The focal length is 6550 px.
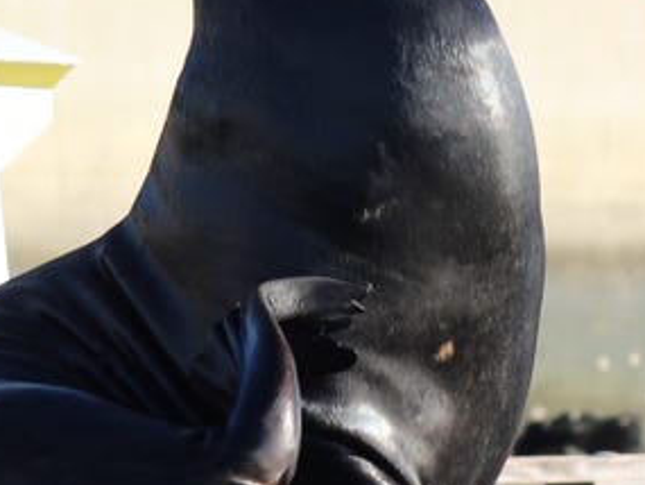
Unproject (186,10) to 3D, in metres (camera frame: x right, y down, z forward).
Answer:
(-0.71, -1.21, 34.28)

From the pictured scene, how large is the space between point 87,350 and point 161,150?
0.30 m

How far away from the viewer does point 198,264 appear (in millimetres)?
8952

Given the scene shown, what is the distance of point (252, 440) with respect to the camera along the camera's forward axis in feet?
26.9

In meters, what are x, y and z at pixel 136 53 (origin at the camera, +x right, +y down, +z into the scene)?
(-0.95, -0.97, 33.64)

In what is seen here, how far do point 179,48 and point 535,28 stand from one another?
2.07m

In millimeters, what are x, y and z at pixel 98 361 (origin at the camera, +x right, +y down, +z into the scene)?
(-312, 166, 9136)

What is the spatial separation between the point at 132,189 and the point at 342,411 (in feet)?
82.6

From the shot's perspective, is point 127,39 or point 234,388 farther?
point 127,39

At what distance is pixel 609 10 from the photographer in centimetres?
3502

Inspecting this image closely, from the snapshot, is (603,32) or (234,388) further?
(603,32)

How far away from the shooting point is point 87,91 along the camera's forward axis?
109ft

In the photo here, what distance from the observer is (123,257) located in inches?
363

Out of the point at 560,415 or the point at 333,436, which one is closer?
the point at 333,436

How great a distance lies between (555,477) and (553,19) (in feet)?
58.9

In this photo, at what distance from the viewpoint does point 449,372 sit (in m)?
8.73

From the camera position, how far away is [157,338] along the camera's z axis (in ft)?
29.6

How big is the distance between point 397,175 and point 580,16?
26.3 meters

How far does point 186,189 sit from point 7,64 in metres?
7.14

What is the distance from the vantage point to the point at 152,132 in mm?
33726

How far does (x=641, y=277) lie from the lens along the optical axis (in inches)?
1393
